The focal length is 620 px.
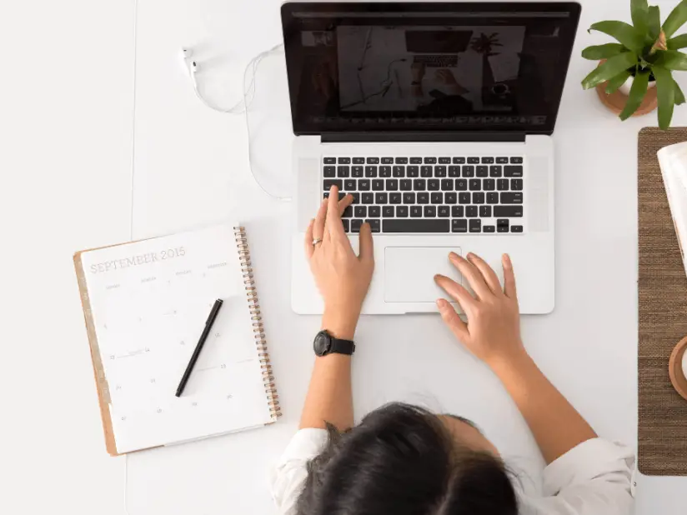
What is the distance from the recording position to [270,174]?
3.02 feet

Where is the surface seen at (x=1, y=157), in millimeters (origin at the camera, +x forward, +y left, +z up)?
(958, 522, 153)

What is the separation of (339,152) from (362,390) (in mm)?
339

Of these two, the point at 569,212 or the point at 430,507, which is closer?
the point at 430,507

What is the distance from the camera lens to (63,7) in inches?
38.2

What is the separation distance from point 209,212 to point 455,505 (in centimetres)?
53

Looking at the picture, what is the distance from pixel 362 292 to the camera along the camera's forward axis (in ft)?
2.83

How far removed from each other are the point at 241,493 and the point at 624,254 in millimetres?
635

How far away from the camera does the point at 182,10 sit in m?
0.95

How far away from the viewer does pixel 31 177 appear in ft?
3.12

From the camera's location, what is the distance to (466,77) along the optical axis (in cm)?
80

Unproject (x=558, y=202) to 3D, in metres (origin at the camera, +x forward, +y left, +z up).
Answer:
(0.88, -0.31, 0.08)

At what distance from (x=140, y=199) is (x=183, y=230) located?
80 mm

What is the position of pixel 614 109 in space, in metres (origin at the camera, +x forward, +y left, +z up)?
(0.88, -0.39, 0.21)

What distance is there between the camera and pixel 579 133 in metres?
0.90

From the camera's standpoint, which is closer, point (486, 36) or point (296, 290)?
point (486, 36)

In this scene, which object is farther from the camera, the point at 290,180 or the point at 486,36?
the point at 290,180

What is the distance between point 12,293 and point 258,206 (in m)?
0.39

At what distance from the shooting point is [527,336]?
2.83ft

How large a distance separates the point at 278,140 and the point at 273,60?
13cm

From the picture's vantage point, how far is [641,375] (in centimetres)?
84
